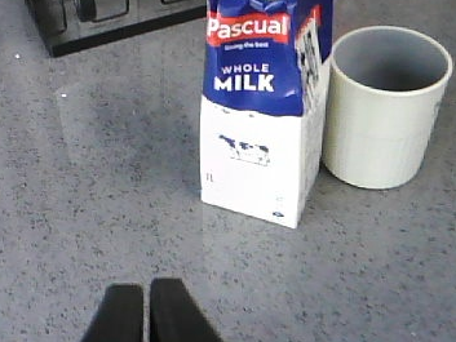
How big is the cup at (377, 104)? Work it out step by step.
Physical size ≈ 12.1 cm
Endpoints: (352, 183), (402, 28)
Apparent size = √((402 − 352)² + (183 − 28)²) = 163 px
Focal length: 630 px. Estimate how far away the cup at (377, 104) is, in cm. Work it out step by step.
Depth = focal length × physical size / apparent size = 630 × 12.1 / 163 = 46.8 cm
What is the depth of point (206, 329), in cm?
9.4
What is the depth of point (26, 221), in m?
0.495
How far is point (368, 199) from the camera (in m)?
0.486
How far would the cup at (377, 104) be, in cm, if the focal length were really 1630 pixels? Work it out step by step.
Depth = focal length × physical size / apparent size = 1630 × 12.1 / 163 = 121.0 cm
